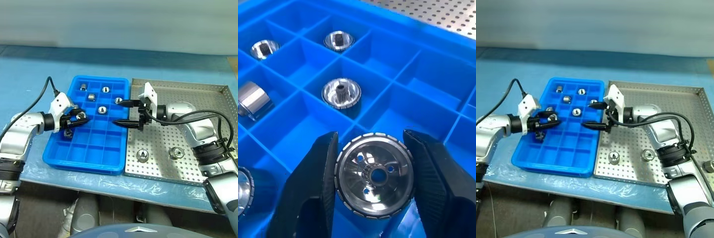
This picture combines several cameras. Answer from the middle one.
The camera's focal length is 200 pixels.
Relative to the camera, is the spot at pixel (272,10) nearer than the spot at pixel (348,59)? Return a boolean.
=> False
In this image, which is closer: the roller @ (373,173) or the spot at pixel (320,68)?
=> roller @ (373,173)
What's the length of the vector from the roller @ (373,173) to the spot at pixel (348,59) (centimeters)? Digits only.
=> 12.3
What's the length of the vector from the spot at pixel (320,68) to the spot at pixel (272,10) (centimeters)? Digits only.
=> 9.3
